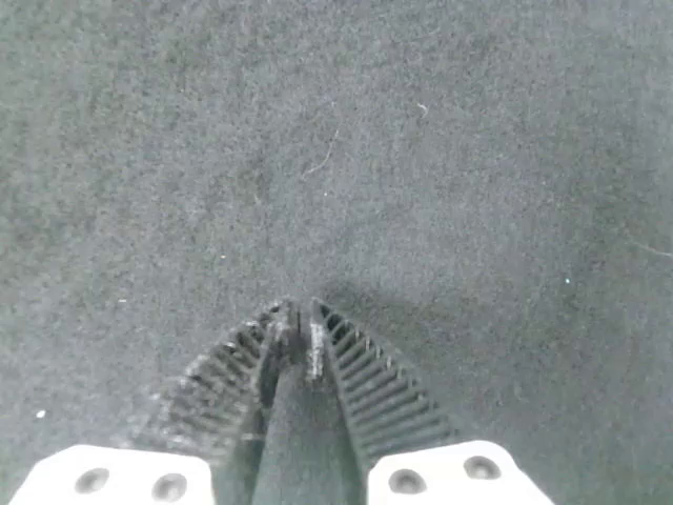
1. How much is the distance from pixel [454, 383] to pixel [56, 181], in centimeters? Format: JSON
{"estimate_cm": 12.6}
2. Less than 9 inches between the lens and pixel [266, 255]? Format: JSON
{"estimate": true}
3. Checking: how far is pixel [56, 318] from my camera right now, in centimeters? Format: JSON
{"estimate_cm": 12.9}
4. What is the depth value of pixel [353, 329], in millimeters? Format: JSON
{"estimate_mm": 114}
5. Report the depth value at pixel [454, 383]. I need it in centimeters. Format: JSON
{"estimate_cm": 14.1}
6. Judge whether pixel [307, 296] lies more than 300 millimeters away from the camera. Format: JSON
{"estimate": false}
